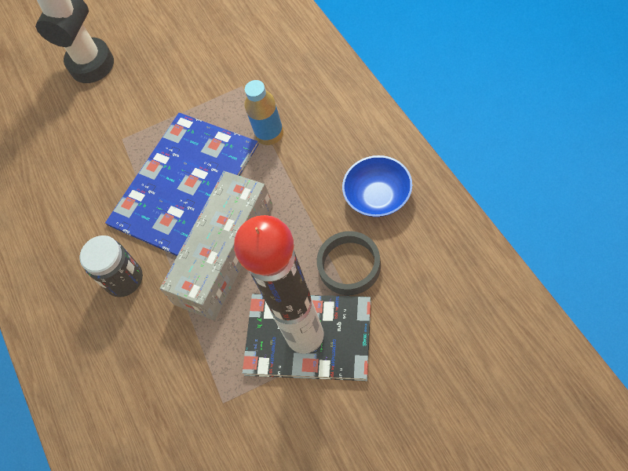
The box at (213, 246) and the point at (549, 101): distance (mm)? Digits only. 1424
Estimate the distance between the camera and the jar at (111, 266). Give it in mm. Digits only. 977
How far away from the viewer does the box at (213, 246) sit (mm)? Digits only. 1001
Okay, the point at (549, 101) versus the bottle at (263, 113): which one's closer to the camera? bottle at (263, 113)
Is the point at (183, 131) nearer to the camera than the point at (52, 458), or the other way round? point at (52, 458)
Could you work out the distance between the jar at (111, 266) and the bottle at (263, 113) (mm)? Digits only. 322
camera distance: the point at (425, 441) less than the point at (194, 173)? (Y/N) Y
